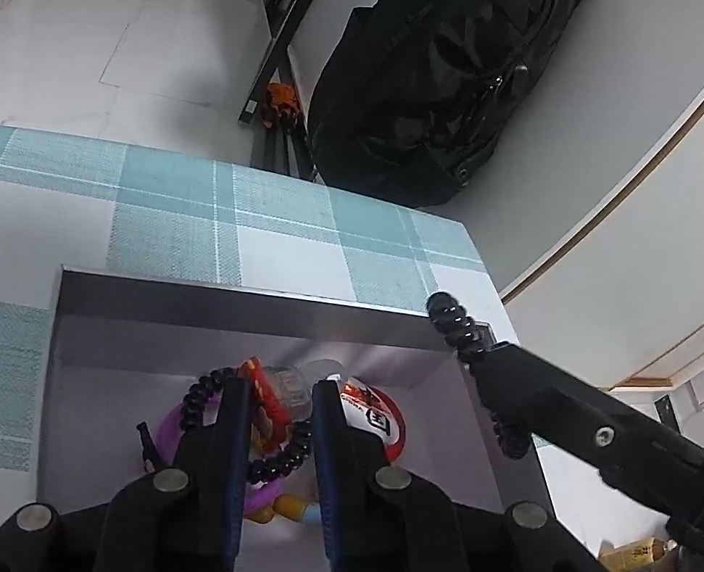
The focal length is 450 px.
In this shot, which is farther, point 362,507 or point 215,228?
point 215,228

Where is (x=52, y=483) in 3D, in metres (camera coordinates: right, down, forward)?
(-0.103, 0.071, 0.120)

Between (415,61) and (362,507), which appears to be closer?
(362,507)

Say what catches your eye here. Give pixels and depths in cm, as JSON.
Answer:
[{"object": "grey box", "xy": [250, 310], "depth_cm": 15.1}]

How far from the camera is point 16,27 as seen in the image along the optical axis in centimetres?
86.0

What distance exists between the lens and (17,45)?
2.703 ft

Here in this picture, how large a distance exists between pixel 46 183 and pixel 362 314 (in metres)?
0.18

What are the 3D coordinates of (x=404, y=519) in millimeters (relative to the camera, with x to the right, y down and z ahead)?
(10, 40, 69)

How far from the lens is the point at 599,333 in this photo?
69.4 cm

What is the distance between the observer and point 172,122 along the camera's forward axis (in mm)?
955

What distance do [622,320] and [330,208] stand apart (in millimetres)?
619

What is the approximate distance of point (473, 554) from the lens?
0.222 ft

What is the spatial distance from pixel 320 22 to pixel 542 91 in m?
0.89

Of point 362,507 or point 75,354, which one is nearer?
point 362,507

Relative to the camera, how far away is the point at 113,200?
8.33 inches

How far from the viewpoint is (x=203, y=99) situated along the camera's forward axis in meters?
1.07

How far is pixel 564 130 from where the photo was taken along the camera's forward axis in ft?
1.45

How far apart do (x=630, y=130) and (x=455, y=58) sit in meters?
0.20
